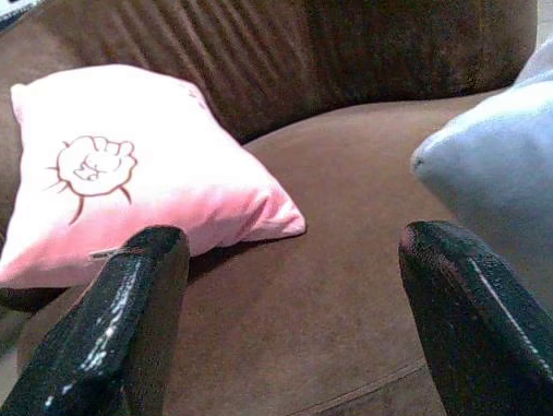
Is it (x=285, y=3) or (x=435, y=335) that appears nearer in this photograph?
(x=435, y=335)

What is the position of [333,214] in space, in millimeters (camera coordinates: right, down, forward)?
(60, 7, 477)

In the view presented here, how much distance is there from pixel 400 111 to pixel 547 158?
511 mm

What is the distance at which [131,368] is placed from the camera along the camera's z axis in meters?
0.062

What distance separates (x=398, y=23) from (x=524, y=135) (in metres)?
0.565

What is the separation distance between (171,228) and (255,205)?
34.7 cm

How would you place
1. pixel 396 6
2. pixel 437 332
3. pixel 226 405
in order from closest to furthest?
pixel 437 332
pixel 226 405
pixel 396 6

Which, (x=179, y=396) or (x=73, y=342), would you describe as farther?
(x=179, y=396)

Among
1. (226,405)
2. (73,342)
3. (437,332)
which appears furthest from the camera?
(226,405)

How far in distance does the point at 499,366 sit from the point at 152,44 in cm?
78.4

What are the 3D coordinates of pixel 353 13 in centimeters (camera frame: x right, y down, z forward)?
(12.2, -30.7, 70.4)

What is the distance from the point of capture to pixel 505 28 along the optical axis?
600 mm

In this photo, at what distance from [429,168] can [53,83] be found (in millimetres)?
561

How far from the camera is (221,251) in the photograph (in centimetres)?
47.6

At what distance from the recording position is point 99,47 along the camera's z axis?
72.7 cm

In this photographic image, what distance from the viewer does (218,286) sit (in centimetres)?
44.8

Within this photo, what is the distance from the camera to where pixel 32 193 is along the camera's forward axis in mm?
402

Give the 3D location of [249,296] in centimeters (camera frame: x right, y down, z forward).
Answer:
(-2.6, 8.5, 42.8)

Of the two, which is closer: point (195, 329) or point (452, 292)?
point (452, 292)

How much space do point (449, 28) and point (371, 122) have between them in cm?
16.4

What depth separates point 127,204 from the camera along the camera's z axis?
15.55 inches

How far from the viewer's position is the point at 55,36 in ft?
2.337

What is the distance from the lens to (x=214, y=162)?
0.450m
